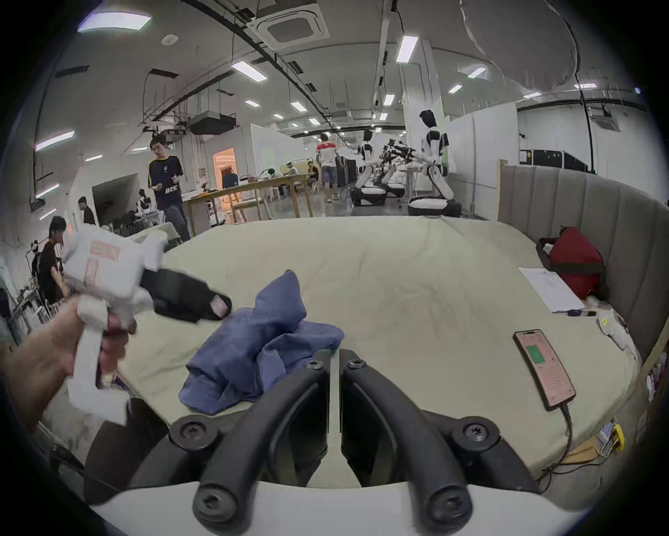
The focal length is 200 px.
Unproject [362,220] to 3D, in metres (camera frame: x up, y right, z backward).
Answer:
(0.253, 0.148, -1.025)

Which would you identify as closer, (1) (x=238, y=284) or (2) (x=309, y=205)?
(1) (x=238, y=284)

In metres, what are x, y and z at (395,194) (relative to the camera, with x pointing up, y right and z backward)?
(1.796, 1.494, -4.457)

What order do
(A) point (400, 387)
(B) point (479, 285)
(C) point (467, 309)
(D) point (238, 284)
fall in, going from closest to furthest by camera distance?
(A) point (400, 387) < (C) point (467, 309) < (B) point (479, 285) < (D) point (238, 284)

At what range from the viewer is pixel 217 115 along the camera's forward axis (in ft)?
14.825

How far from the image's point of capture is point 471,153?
7.689ft

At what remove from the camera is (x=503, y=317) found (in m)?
0.291

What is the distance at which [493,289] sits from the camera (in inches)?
14.63

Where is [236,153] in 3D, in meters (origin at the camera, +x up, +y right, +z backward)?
(4.289, -3.688, -6.016)

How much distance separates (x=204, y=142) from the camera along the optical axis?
19.076ft

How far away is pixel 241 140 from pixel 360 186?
5365 millimetres

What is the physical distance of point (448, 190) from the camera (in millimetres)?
2140

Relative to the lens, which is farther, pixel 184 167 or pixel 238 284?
pixel 184 167

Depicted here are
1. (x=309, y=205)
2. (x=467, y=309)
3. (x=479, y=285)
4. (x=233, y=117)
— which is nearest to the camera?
(x=467, y=309)

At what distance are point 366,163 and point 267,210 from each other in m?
2.031

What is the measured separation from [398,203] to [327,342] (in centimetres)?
410.3

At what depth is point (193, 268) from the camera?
647 mm

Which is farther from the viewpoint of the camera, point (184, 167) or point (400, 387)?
point (184, 167)

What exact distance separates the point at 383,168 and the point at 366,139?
4.641 feet

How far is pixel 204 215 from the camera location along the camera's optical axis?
8.470ft

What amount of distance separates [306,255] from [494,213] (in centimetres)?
292.6

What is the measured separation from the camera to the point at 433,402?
0.192 m

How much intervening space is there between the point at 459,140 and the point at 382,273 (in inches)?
146.37
